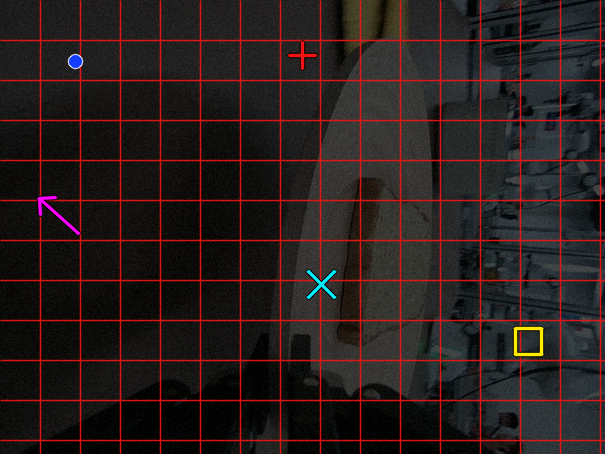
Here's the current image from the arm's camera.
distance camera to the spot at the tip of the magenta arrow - 17 cm
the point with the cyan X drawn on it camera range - 23 cm
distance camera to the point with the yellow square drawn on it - 104 cm
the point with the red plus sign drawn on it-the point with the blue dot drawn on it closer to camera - the point with the blue dot drawn on it
